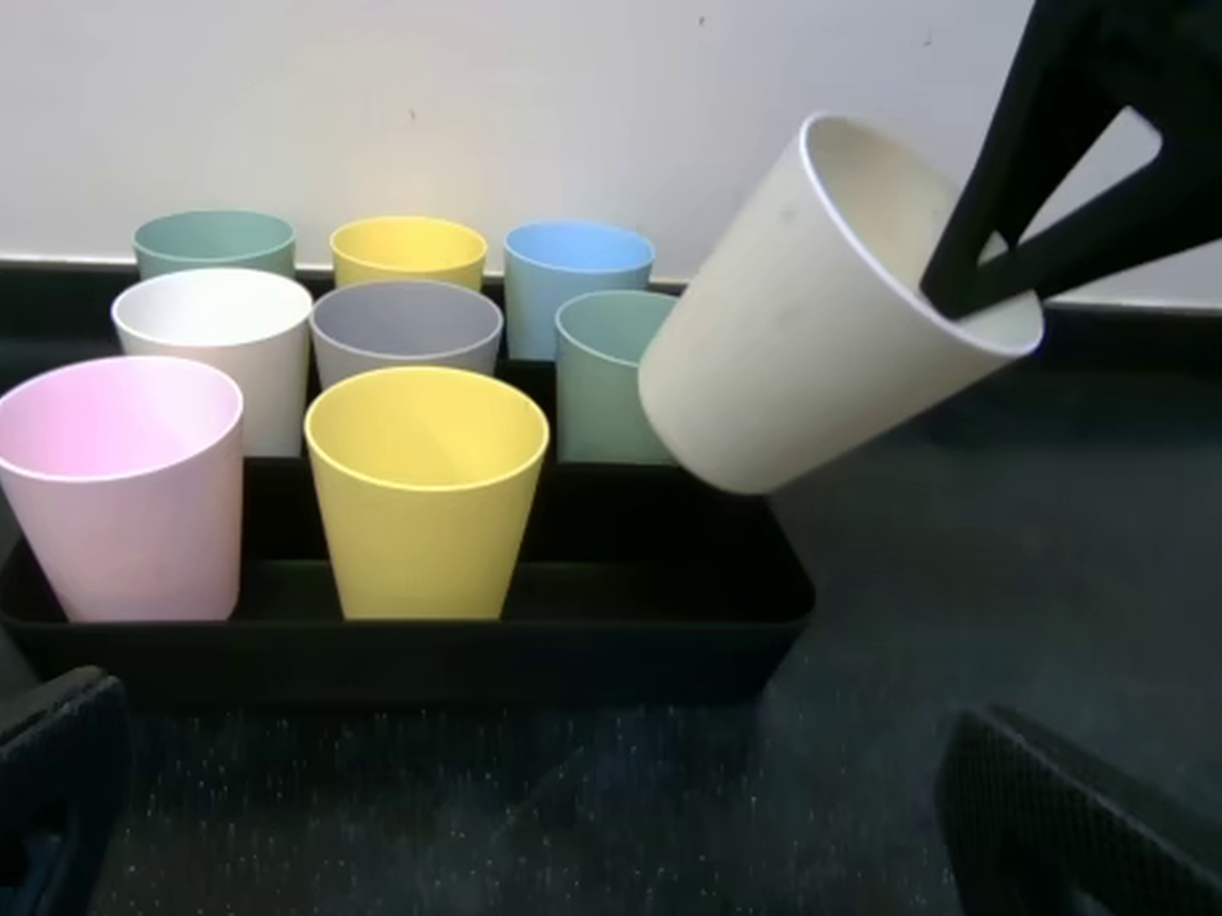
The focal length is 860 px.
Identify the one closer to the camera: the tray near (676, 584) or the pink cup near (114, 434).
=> pink cup
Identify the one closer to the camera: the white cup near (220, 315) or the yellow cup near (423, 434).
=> yellow cup
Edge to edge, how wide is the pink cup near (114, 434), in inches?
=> 2.6
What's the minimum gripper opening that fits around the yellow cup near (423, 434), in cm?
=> 6.3
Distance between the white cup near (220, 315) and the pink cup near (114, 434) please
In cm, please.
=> 9.6
